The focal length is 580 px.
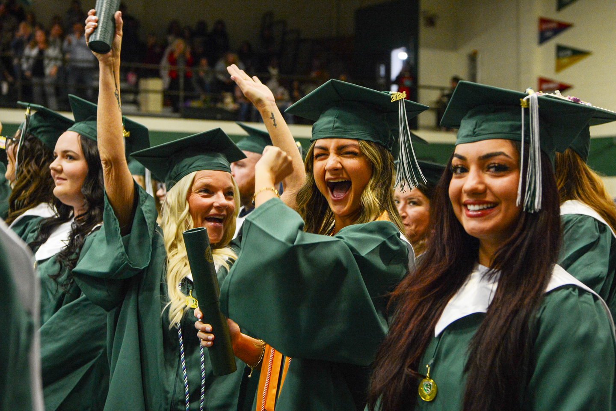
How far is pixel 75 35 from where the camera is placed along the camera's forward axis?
36.4 feet

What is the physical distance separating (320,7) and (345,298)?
14644 millimetres

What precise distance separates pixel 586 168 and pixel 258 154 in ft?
8.23

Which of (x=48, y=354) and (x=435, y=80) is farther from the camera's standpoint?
(x=435, y=80)

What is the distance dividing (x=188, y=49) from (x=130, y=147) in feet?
31.7

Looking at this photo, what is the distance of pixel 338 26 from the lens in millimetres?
15039

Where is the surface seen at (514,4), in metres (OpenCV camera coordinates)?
(4.24, -4.11, 11.87)

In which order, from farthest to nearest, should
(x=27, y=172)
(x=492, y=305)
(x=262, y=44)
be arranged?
(x=262, y=44)
(x=27, y=172)
(x=492, y=305)

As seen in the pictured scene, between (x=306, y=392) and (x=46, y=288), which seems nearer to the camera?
(x=306, y=392)

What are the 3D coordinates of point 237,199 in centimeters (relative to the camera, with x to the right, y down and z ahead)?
(-35, -3, 289)

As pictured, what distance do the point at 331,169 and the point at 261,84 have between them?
0.85 m

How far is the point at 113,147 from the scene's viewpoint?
240 centimetres

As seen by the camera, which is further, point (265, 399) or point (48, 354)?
point (48, 354)

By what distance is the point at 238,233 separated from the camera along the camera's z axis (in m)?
3.11

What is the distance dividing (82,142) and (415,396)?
83.0 inches

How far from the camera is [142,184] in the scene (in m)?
4.80

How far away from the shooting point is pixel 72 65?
1059cm

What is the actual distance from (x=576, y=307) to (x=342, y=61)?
13453 mm

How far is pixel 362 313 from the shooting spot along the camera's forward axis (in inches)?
66.0

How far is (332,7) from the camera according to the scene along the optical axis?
15.1 metres

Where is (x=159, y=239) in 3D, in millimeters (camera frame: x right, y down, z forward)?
(-680, 156, 2654)

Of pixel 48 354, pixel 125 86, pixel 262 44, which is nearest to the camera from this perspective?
pixel 48 354

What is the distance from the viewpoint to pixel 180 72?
11570 millimetres
